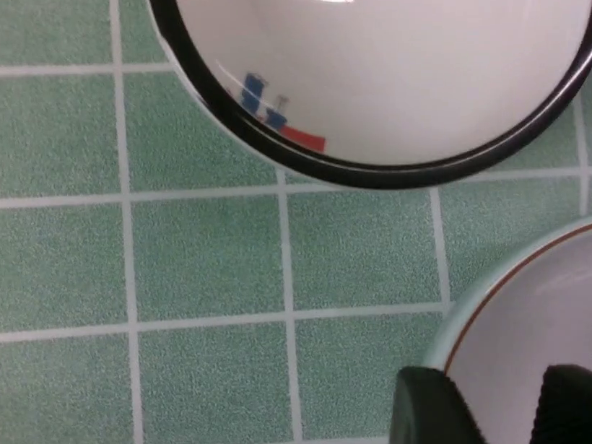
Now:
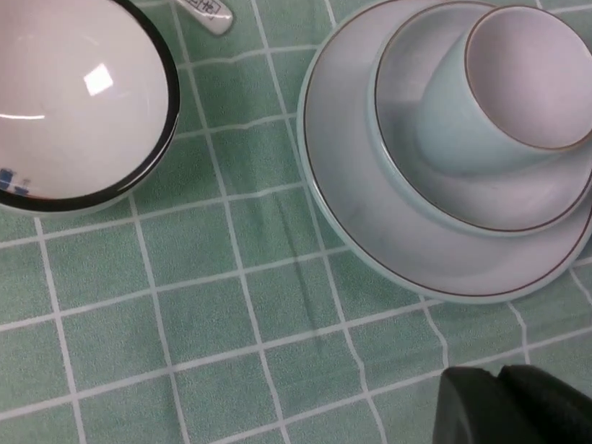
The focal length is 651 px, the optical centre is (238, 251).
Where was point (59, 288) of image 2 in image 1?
[298, 275]
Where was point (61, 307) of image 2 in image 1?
[297, 304]
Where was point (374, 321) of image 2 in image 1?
out of view
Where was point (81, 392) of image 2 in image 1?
[309, 441]
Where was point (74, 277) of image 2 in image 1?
[322, 262]
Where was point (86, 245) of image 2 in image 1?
[348, 213]
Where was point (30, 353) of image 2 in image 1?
[242, 370]
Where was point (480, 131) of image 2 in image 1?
out of view
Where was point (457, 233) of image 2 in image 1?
out of view
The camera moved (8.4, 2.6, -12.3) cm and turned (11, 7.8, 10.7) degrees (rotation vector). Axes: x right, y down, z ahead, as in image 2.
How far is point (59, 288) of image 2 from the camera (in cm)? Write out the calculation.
Match in image 1: (298, 275)
Lens distortion: small
With the camera's turn undone = (298, 275) rotated by (-11, -7.8, -10.7) degrees = (225, 398)
Disparity in x = 225 - 59 = 166 px
Pixels from centre = 225 - 238 = -13 px
Depth = (focal length × move right - pixels from centre × move ahead) / disparity = (651 × 8.4 - (-13) × (-12.3)) / 166 = (5468.4 - 159.9) / 166 = 5308.5 / 166 = 32.0 cm
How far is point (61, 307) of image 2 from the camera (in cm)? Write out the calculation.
Match in image 1: (297, 304)
Lens distortion: small
With the camera's turn undone = (297, 304) rotated by (-11, -7.8, -10.7) degrees = (230, 428)
Disparity in x = 230 - 61 = 169 px
Pixels from centre = 230 - 238 = -8 px
Depth = (focal length × move right - pixels from centre × move ahead) / disparity = (651 × 8.4 - (-8) × (-12.3)) / 169 = (5468.4 - 98.4) / 169 = 5370 / 169 = 31.8 cm
